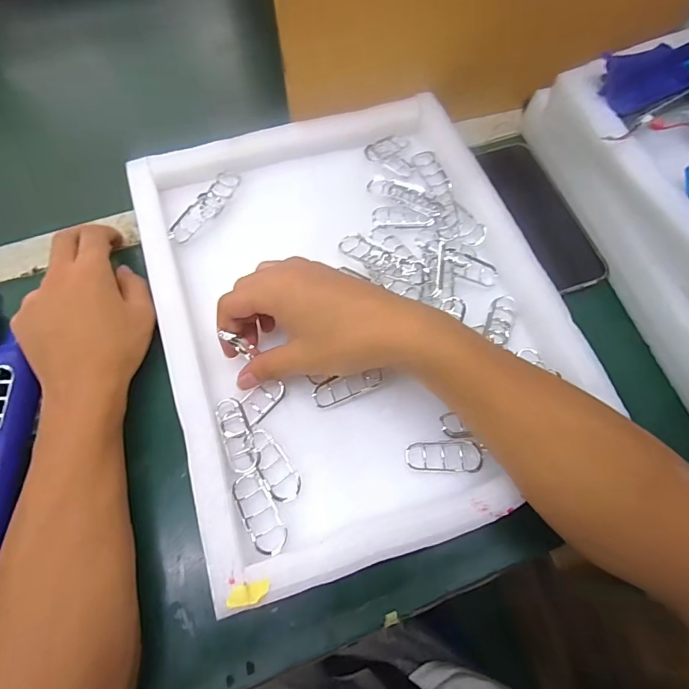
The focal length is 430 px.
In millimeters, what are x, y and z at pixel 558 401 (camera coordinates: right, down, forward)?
(122, 32, 243)

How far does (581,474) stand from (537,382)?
0.053 m

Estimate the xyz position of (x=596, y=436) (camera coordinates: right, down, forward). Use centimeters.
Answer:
(13.4, 4.9, 22.8)

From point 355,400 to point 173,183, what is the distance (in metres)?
0.243

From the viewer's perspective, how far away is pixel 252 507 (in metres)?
0.276

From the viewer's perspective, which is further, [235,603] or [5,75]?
[5,75]

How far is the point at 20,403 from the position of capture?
309mm

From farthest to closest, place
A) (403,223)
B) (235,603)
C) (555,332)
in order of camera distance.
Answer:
(403,223), (555,332), (235,603)

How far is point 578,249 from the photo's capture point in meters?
0.399

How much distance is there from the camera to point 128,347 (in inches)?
12.35

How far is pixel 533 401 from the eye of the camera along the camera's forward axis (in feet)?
0.785

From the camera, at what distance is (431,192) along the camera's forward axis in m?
0.377

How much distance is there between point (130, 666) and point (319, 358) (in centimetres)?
20.3

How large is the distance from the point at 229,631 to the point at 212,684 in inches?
1.11

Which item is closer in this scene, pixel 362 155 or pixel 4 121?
pixel 362 155

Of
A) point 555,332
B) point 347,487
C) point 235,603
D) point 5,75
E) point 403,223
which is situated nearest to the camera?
point 235,603

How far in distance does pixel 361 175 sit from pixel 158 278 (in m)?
0.196

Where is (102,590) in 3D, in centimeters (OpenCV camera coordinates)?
(-13.8, 14.0, 24.7)

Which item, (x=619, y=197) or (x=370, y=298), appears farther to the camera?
(x=619, y=197)

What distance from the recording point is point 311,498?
282 mm

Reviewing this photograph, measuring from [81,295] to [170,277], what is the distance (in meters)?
0.060

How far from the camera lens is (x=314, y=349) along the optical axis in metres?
0.262

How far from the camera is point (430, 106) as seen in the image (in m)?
0.389
